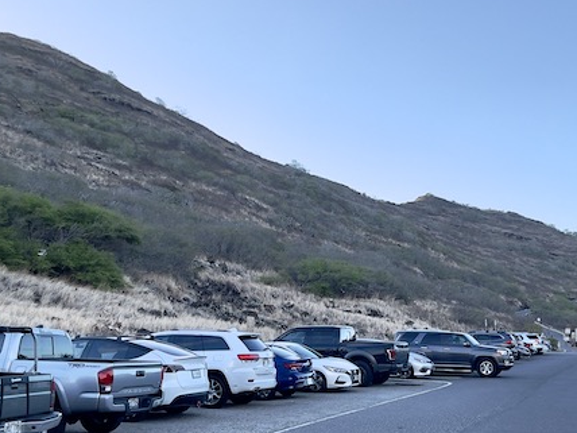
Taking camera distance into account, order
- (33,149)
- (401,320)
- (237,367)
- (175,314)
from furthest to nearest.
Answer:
(33,149), (401,320), (175,314), (237,367)

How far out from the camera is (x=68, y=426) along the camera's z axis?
1740cm

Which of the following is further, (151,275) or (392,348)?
(151,275)

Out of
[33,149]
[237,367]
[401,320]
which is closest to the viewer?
[237,367]

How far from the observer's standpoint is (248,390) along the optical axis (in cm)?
2124

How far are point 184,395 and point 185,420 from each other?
2.52ft

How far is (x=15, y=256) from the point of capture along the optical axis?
42772mm

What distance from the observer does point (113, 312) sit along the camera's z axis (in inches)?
1544

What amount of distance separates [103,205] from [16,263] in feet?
53.2

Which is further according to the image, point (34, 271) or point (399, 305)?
point (399, 305)

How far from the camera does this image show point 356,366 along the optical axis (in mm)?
29015

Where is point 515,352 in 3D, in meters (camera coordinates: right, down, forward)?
(11.28, 6.77, 48.01)

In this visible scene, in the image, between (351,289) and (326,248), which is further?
(326,248)

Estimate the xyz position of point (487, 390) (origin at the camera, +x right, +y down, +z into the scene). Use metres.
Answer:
(5.59, 4.90, 27.22)

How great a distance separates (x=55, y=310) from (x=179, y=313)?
328 inches

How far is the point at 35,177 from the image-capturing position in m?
59.2

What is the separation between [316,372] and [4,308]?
12895 mm

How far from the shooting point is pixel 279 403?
22728mm

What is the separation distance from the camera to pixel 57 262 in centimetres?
4434

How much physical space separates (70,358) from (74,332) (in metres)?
16.5

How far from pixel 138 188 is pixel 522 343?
33891 mm

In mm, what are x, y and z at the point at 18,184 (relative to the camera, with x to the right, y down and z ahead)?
(-14897, -1751, 56127)

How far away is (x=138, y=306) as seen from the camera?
4210 cm
